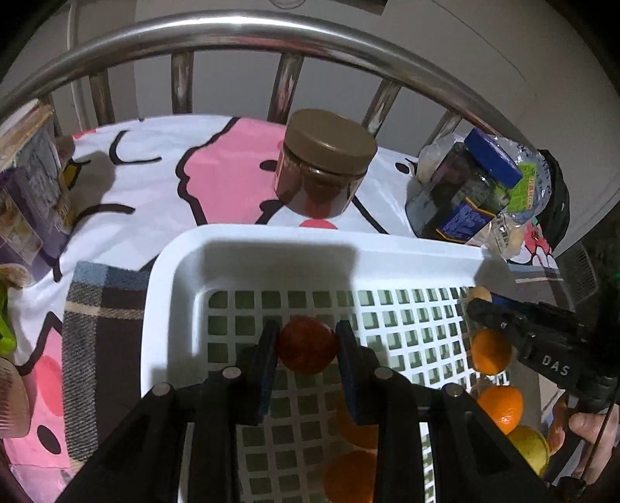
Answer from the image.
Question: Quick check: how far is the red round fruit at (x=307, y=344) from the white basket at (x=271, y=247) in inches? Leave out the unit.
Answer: 2.2

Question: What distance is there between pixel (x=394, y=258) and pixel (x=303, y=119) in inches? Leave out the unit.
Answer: 4.7

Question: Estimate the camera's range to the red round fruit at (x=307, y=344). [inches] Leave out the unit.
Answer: 4.1

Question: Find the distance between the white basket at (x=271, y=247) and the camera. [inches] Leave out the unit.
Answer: 5.2

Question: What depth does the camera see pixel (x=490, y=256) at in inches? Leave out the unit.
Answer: 7.4

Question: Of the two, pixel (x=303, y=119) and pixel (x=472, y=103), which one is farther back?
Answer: pixel (x=472, y=103)

